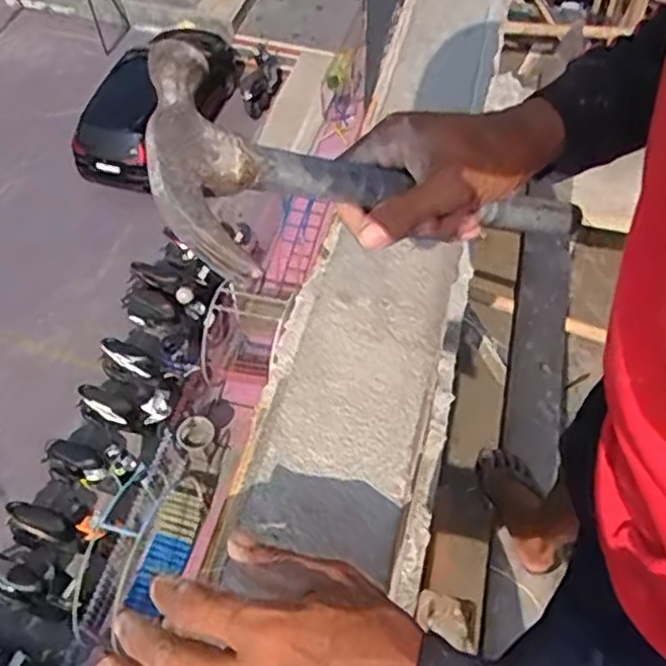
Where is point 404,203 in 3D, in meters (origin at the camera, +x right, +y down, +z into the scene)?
(0.043, -0.078, 0.423)

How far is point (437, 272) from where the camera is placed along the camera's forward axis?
597 mm

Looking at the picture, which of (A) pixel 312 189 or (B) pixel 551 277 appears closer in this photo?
(A) pixel 312 189

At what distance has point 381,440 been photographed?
0.51 m

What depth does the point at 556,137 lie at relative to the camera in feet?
1.44

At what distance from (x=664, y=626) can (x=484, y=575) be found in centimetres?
83.6

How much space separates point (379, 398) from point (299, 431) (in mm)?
67

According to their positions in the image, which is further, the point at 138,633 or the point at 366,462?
the point at 366,462

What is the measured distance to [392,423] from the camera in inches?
20.49

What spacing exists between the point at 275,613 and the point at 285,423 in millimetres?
200

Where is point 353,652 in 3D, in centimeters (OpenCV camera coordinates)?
(1.0, 15.1, 33.1)

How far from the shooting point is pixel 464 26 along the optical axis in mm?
803

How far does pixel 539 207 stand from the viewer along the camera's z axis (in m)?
0.49

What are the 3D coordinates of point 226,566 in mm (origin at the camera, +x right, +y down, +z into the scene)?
(-70, 154, 461)

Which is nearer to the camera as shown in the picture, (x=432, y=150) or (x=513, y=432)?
(x=432, y=150)

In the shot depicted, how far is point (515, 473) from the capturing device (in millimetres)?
1349

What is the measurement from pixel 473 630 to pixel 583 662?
2.453 ft

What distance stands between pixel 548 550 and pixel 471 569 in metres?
0.15

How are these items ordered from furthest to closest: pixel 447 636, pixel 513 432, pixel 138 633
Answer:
pixel 513 432, pixel 447 636, pixel 138 633

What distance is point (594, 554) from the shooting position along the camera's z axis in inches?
23.54

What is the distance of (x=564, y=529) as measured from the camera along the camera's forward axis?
107.2cm

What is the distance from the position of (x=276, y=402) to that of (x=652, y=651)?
1.013 ft

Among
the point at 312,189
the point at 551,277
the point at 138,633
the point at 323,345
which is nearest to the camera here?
the point at 138,633
